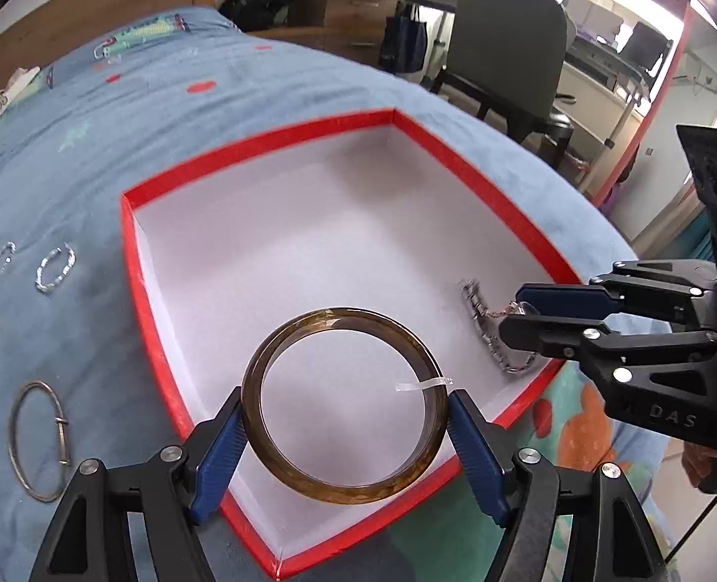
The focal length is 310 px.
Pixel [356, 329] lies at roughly 12.1 cm from the camera.
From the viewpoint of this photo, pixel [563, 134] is 83.4 cm away.
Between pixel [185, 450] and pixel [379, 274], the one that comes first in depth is pixel [185, 450].
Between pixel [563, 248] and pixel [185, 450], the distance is 27.5 cm.
